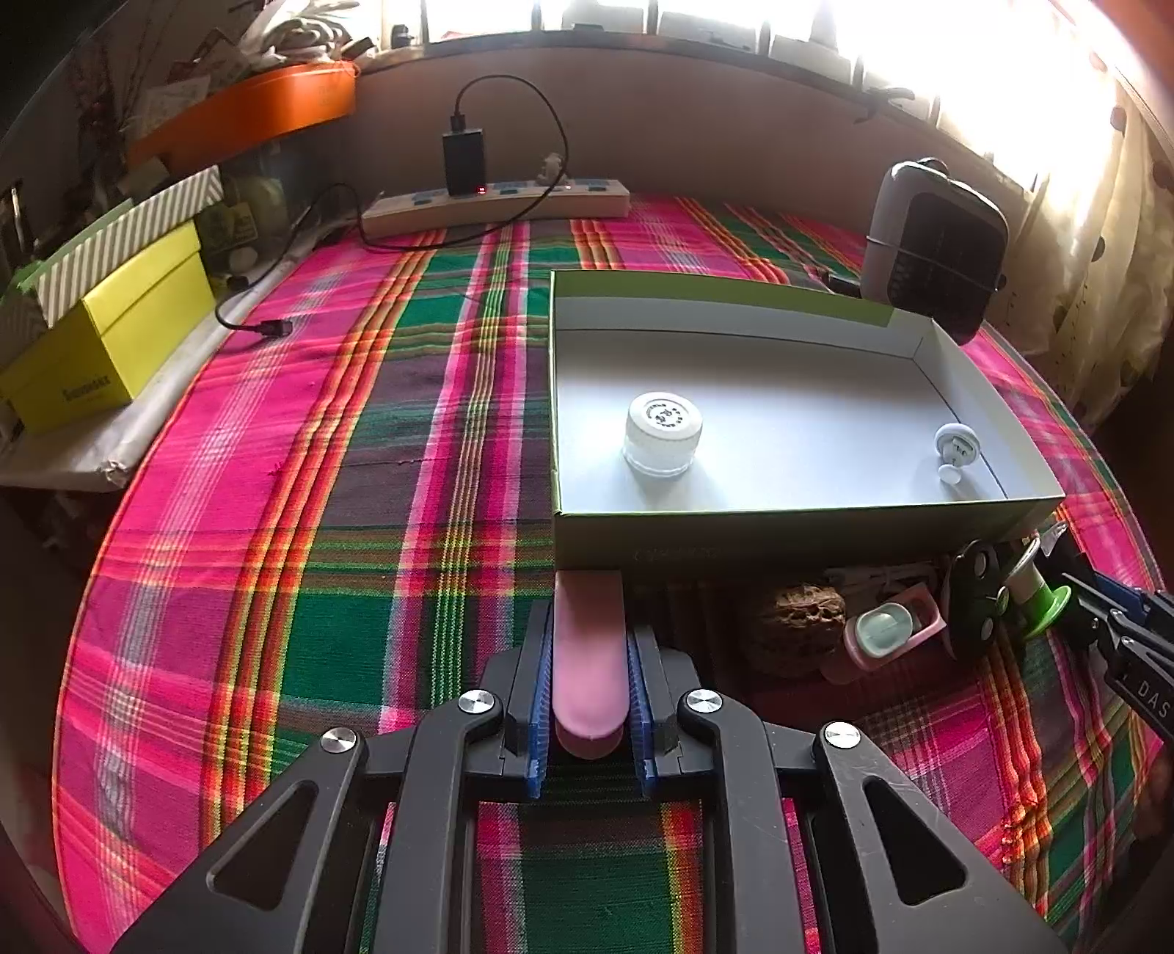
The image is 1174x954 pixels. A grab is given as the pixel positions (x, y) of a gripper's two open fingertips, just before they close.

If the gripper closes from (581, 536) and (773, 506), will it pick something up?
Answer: No

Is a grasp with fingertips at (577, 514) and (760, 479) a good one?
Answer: No

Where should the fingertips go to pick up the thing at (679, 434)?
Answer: [[596, 433], [723, 461]]

